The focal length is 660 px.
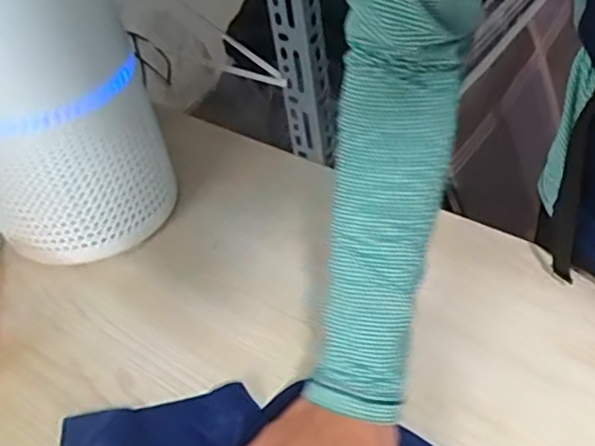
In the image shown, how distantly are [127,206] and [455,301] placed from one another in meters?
0.345

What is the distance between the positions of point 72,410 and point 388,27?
413mm

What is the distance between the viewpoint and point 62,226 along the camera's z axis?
0.680 m

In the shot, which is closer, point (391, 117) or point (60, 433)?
point (391, 117)

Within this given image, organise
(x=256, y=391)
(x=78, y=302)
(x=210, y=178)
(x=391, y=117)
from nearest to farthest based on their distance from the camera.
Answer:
(x=391, y=117) < (x=256, y=391) < (x=78, y=302) < (x=210, y=178)

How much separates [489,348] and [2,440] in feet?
1.404

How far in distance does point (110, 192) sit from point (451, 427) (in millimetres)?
398

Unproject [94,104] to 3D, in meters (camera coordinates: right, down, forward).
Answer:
(-0.185, -0.107, 0.631)

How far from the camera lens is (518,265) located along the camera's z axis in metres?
0.623

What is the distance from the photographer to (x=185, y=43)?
98.2cm

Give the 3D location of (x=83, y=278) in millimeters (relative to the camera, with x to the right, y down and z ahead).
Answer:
(-221, 59, 701)

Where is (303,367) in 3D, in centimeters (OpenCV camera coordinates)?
(0.6, 13.6, 61.0)

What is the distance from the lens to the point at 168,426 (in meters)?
0.545

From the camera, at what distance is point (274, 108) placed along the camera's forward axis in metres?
0.953

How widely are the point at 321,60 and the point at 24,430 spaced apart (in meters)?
0.468

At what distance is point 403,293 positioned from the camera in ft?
1.503

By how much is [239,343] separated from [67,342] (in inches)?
6.74

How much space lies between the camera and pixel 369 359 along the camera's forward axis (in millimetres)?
453

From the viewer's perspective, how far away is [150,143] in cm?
70.5

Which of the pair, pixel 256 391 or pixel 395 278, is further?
pixel 256 391

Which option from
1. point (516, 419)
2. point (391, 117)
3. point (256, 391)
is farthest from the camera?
point (256, 391)

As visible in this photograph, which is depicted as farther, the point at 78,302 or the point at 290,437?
the point at 78,302

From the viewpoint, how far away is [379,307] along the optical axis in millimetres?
456
